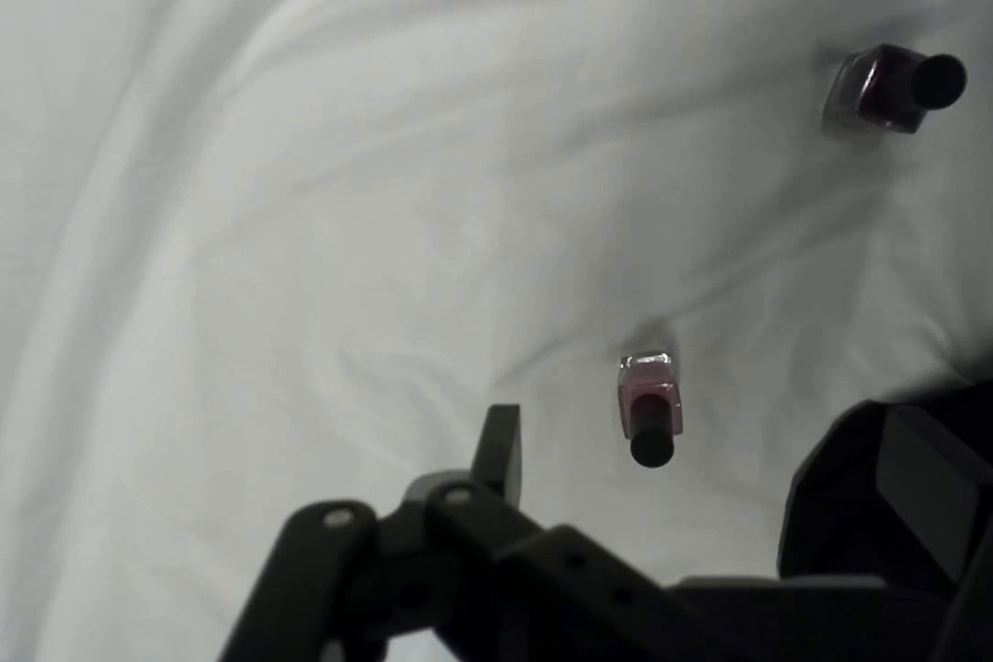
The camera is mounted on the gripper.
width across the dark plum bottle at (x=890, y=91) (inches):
1.2
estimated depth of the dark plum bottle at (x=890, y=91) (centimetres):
24.8
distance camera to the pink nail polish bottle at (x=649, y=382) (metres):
0.296
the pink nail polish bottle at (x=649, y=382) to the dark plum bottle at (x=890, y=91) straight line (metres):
0.146
